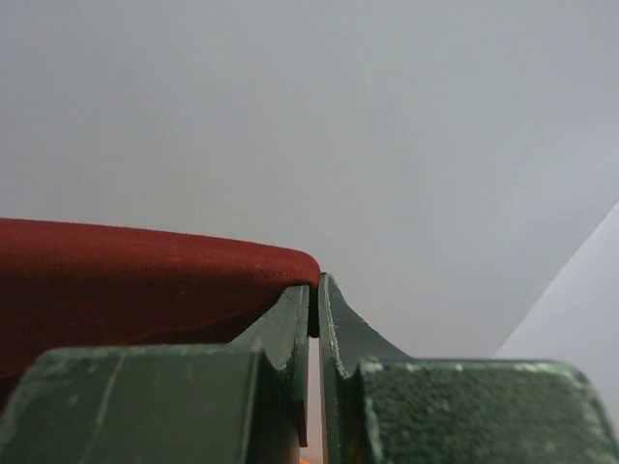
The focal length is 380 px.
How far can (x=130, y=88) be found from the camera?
434 mm

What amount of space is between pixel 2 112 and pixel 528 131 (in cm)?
62.9

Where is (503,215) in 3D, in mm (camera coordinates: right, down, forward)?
(244, -30, 495)

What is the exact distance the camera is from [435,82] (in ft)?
1.449

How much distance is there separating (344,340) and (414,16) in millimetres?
443

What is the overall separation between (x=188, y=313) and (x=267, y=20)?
371mm

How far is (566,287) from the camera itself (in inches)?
20.83

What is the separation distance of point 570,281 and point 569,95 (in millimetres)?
250

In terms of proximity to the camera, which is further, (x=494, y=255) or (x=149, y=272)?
(x=494, y=255)

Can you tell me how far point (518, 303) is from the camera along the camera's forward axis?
0.538 metres

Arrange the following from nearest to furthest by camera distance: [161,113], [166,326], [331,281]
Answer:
[331,281]
[166,326]
[161,113]

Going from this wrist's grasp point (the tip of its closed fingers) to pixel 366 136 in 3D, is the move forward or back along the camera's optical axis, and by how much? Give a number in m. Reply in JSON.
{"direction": "forward", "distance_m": 0.309}

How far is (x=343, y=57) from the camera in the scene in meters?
0.430

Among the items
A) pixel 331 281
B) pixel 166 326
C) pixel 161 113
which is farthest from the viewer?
pixel 161 113

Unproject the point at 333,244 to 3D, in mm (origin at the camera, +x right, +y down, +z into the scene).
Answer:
(21, 8, 500)

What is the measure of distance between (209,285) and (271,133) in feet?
1.081

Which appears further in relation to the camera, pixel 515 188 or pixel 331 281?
pixel 515 188

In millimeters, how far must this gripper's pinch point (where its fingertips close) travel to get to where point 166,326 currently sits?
72

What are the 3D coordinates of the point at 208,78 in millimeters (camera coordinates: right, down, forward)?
(-124, -182, 432)

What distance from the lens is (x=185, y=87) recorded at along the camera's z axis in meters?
0.434

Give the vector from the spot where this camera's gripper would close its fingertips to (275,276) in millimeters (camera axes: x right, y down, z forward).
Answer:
(-16, -2, 10)

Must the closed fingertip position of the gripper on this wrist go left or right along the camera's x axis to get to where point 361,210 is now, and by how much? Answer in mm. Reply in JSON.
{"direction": "right", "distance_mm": 57}

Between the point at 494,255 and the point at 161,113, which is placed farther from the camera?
the point at 494,255

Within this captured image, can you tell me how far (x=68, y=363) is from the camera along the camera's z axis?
0.109 feet

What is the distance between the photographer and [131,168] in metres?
0.462

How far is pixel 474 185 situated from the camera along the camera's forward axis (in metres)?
0.482

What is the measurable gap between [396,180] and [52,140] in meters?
0.418
